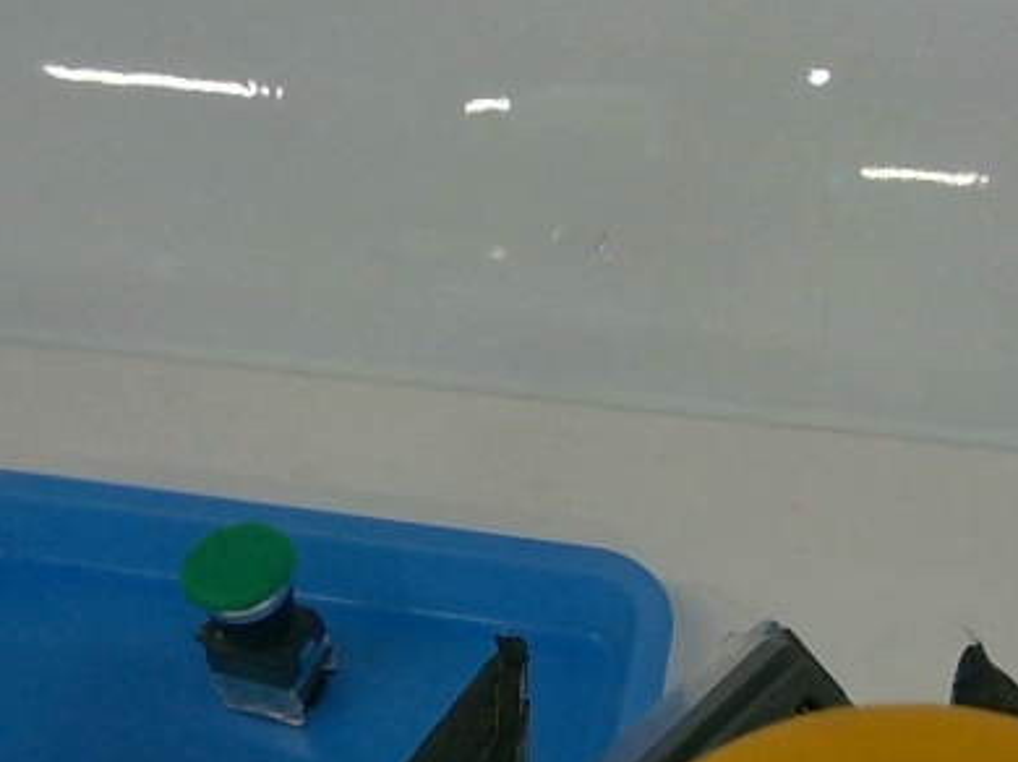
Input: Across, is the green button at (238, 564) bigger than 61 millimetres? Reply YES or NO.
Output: NO.
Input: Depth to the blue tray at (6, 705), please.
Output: 401 millimetres.
